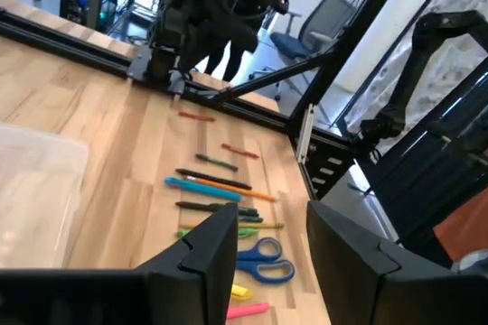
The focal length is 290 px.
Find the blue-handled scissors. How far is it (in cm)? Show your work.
Location: (255, 262)
Endpoints: (253, 246), (275, 283)
Size in pixels = √((275 − 253)² + (283 − 246)²) = 43 px
Real size ≈ 6.3 cm
Distance from the camera = focal length × real size / size in pixels = 290 × 6.3 / 43 = 42.5 cm
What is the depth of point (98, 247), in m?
0.351
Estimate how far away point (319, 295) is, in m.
0.446
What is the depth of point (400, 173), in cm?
233.8
